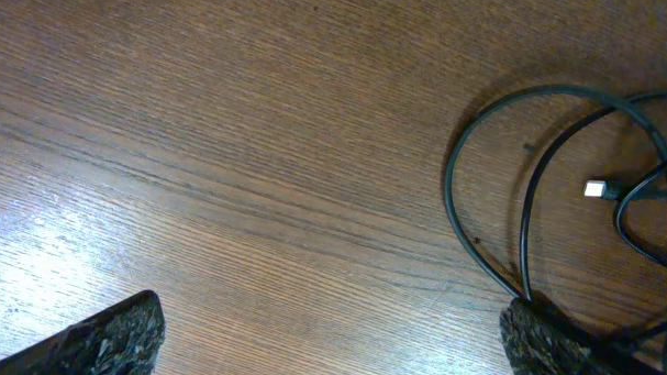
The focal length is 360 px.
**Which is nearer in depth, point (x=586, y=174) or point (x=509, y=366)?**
point (x=586, y=174)

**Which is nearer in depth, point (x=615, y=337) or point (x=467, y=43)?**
point (x=467, y=43)

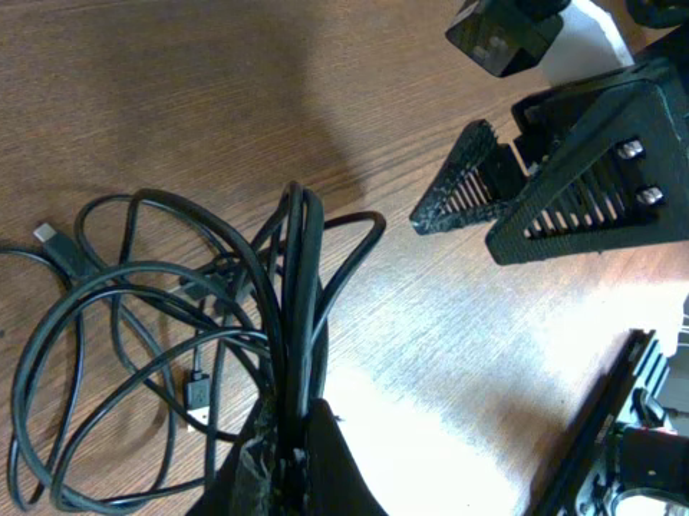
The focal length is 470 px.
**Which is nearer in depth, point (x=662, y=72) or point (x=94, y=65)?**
point (x=662, y=72)

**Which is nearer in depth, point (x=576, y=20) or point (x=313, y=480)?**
point (x=313, y=480)

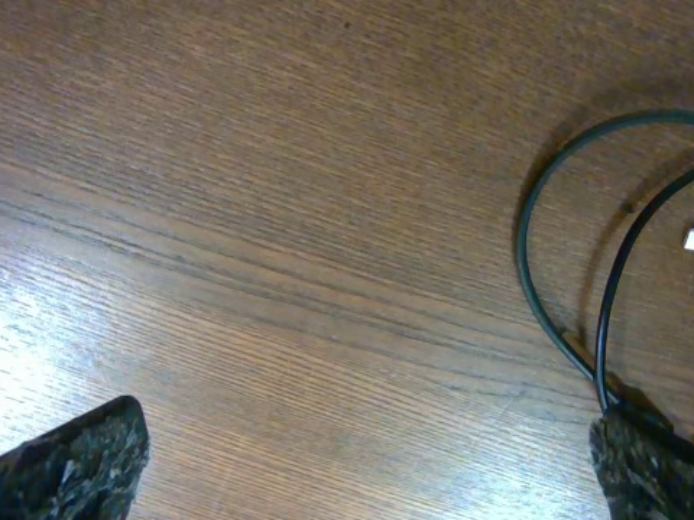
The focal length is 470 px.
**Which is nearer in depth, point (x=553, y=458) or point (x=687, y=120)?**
point (x=687, y=120)

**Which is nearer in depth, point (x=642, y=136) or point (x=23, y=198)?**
point (x=642, y=136)

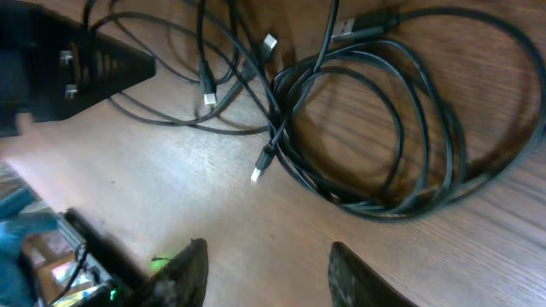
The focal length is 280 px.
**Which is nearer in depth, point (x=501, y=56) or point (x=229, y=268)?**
point (x=501, y=56)

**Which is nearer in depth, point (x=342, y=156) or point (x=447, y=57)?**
point (x=447, y=57)

